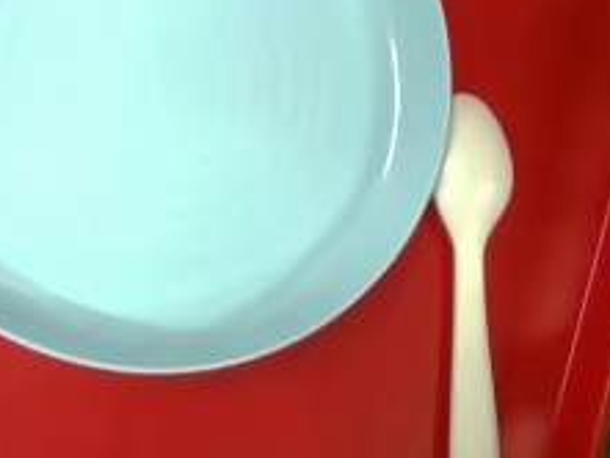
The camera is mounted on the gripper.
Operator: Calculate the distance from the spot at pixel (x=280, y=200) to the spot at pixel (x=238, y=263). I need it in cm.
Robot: My estimate is 2.6 cm.
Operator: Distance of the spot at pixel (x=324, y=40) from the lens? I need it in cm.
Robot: The spot at pixel (x=324, y=40) sits about 31.2 cm away.
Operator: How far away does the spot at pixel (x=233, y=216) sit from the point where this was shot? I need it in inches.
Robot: It's 11.9 in away.
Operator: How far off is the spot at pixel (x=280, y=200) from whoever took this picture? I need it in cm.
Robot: Somewhere near 30.6 cm.
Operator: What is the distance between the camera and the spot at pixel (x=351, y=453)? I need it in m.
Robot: About 0.316 m.
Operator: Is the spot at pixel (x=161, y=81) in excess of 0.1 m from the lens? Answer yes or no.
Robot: Yes
